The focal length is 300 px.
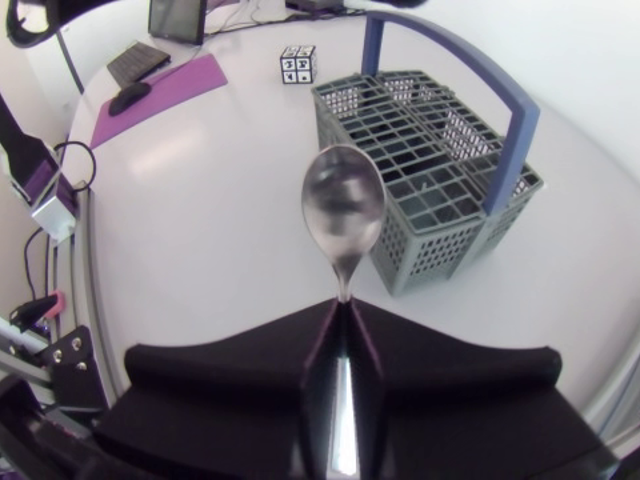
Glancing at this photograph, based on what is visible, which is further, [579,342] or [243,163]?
[243,163]

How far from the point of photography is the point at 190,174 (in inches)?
16.59

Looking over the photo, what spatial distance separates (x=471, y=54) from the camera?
15.6 centimetres

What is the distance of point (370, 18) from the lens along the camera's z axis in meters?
0.253

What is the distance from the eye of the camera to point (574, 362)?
0.744 ft

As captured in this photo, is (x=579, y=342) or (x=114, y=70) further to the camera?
(x=114, y=70)

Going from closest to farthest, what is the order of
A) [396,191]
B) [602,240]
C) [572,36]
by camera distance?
1. [396,191]
2. [602,240]
3. [572,36]

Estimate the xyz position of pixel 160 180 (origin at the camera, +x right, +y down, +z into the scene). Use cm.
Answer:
(-25.0, -8.8, 42.1)

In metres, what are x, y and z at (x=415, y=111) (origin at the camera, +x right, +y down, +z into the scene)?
(0.095, -0.131, 0.278)

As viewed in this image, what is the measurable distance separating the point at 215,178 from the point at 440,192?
0.314 metres

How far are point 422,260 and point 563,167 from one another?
0.383 m

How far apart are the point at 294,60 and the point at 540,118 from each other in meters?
0.507

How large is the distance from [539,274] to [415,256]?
196 mm

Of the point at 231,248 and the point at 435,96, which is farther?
the point at 231,248

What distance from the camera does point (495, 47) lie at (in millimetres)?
529

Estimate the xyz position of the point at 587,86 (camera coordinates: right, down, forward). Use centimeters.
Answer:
(53.9, -31.2, 37.5)

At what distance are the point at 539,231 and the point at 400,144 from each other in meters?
0.236

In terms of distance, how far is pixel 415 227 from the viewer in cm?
21.3

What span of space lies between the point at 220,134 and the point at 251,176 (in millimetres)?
132

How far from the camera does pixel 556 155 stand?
1.308ft

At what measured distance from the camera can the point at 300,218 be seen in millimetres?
361

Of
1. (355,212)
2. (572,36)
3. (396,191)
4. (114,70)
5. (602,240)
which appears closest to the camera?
(355,212)

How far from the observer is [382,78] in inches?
12.35
